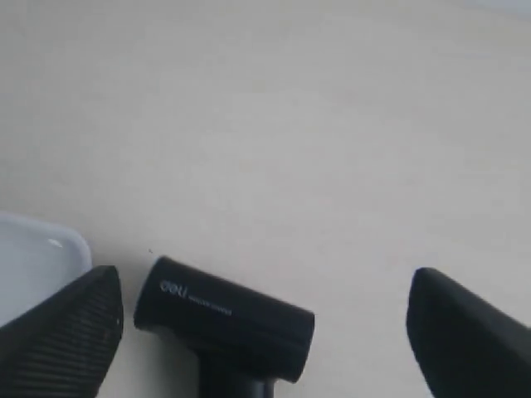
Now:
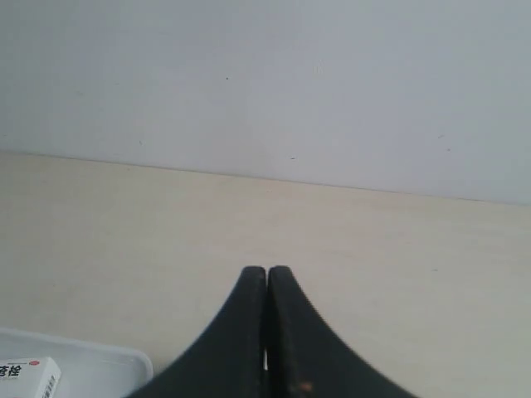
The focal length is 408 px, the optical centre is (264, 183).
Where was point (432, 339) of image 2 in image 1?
[466, 235]
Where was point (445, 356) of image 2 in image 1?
[481, 259]
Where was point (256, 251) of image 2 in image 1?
[236, 95]
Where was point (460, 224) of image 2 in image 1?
[522, 73]
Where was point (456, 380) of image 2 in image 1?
[491, 291]
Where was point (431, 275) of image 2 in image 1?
[475, 146]
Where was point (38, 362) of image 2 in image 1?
out of view
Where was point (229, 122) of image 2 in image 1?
out of view
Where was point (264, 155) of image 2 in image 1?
out of view
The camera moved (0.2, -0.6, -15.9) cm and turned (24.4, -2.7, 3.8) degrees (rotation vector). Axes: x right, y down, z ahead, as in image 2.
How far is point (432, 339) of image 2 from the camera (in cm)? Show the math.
Match in image 1: (466, 235)
Lens distortion: small
With the camera's turn undone = (466, 235) rotated by (-24.4, 2.7, -3.8) degrees = (536, 421)
Shift in x = 536 - 432 = 104 px
Pixels from centre = 536 - 264 = 272 px
Depth = (focal length · move right - pixels from centre · move ahead) / shift = (408 · 0.2 - 272 · (-15.9)) / 104 = (81.6 - (-4324.8)) / 104 = 4406.4 / 104 = 42.4 cm
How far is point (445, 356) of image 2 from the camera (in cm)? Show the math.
Match in image 1: (481, 259)
Lens distortion: small
With the camera's turn undone = (481, 259) rotated by (-24.4, 2.7, -3.8) degrees = (564, 454)
Shift in x = 564 - 445 = 119 px
Pixels from centre = 564 - 264 = 300 px
Depth = (focal length · move right - pixels from centre · move ahead) / shift = (408 · 0.2 - 300 · (-15.9)) / 119 = (81.6 - (-4770)) / 119 = 4851.6 / 119 = 40.8 cm
